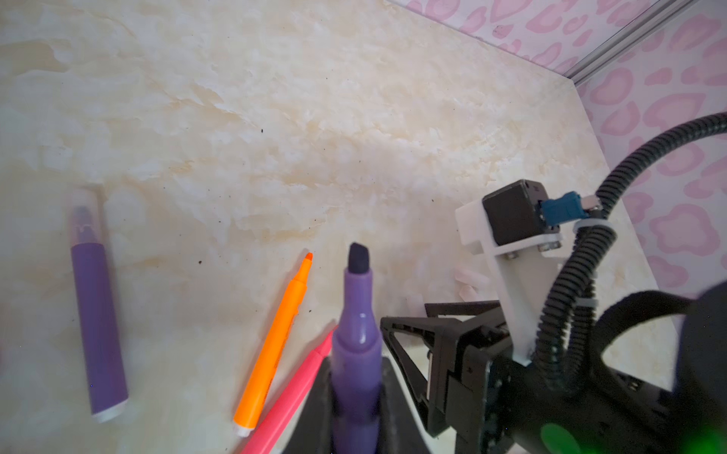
The range from the camera to the spot at pixel (650, 131) is 512 millimeters.
Of the spot at pixel (337, 216) and the spot at pixel (646, 32), the one nearer the lens is the spot at pixel (337, 216).
The vector from the spot at pixel (561, 148) to the spot at pixel (337, 216) has a length of 473 millimeters.
